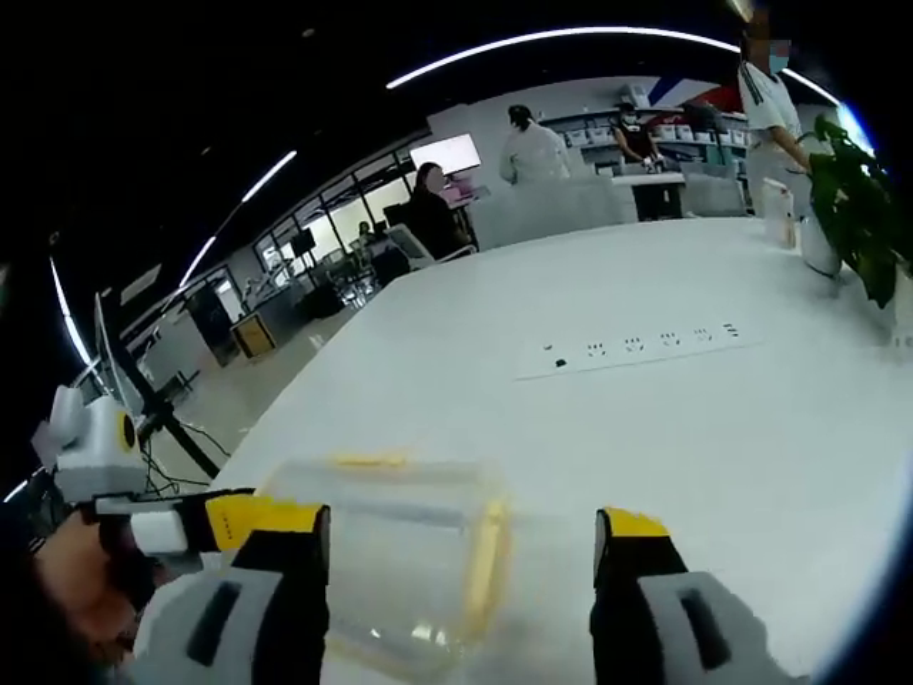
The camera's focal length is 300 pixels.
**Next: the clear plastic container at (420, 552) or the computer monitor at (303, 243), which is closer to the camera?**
The clear plastic container.

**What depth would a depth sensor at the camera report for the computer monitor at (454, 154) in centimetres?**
Roughly 221.9 centimeters.

